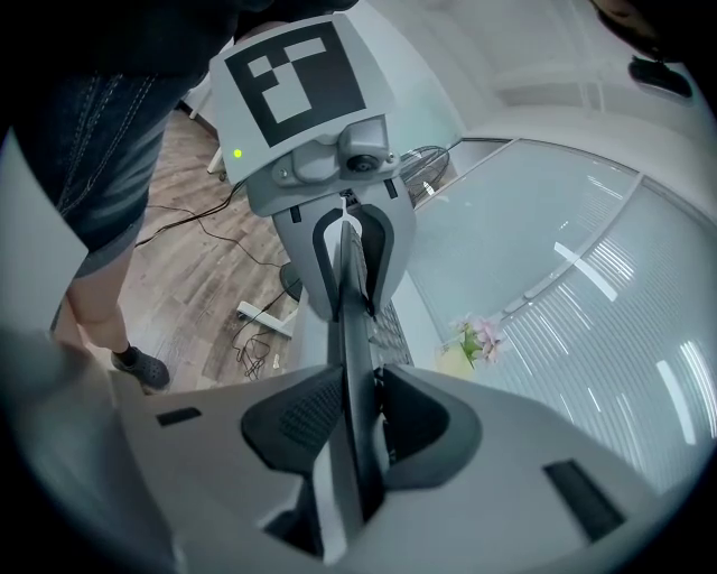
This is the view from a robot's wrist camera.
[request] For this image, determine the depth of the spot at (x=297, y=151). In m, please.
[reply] 0.083
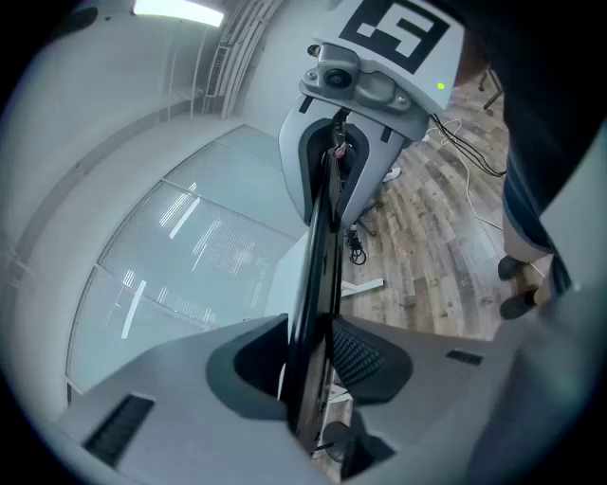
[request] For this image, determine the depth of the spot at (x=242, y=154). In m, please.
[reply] 1.725
